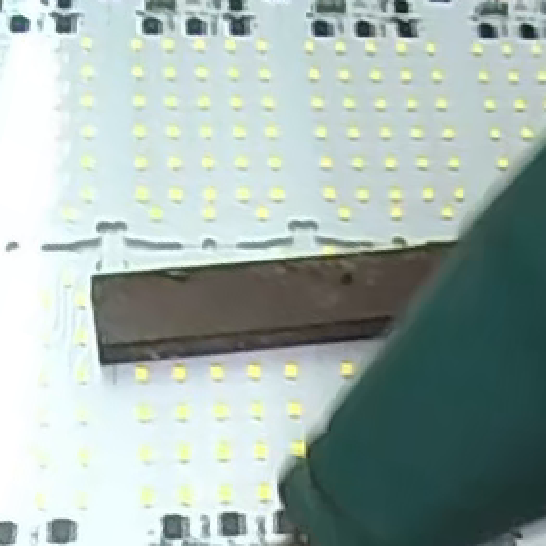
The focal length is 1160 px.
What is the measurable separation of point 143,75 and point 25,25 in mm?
37

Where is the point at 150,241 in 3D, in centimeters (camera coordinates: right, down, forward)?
(-3.1, -0.8, 29.6)

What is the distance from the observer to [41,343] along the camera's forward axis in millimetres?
277

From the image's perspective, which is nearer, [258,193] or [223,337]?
[223,337]

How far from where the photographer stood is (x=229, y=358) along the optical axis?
0.922 ft

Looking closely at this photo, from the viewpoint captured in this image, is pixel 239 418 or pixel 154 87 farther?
pixel 154 87

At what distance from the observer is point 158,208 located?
0.299 metres

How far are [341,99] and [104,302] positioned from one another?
9.6 cm

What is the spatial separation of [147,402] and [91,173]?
65 millimetres

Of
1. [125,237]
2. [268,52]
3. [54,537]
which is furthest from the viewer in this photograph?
[268,52]

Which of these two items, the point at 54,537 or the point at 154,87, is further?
the point at 154,87

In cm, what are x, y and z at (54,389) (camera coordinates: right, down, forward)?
(-5.1, 2.7, 27.2)

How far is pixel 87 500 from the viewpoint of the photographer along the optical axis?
26.0 centimetres

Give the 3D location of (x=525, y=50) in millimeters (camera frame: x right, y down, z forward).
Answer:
(75, -66, 344)

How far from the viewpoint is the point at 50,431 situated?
0.874 feet

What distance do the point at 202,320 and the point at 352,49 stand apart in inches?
4.17

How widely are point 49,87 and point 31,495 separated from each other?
11.3 cm

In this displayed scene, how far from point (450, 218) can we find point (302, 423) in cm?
7.3

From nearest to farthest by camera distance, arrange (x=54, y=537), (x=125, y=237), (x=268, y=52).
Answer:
(x=54, y=537) < (x=125, y=237) < (x=268, y=52)

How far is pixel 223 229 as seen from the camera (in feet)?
0.986

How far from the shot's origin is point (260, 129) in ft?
1.034

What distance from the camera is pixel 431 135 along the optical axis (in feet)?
1.060

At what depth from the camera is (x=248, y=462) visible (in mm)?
270
